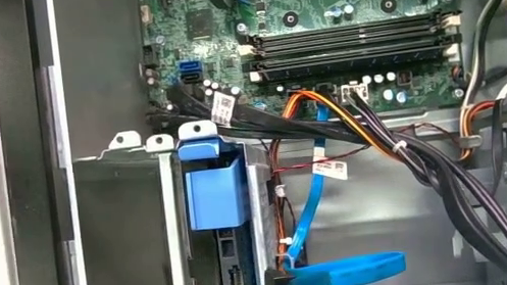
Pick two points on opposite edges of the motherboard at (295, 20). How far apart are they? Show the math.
True size ≈ 24.0 cm
Opposite edges: (141, 20), (458, 20)
Size in pixels = 458 − 141 = 317 px
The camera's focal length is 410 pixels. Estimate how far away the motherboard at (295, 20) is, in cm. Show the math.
Depth = focal length × true size / size in pixels = 410 × 24.0 / 317 = 31.0 cm
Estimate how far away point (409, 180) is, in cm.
32.5
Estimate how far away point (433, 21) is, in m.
0.295
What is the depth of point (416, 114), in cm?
31.0
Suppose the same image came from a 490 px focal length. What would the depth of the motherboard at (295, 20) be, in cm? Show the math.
Depth = focal length × true size / size in pixels = 490 × 24.0 / 317 = 37.1 cm
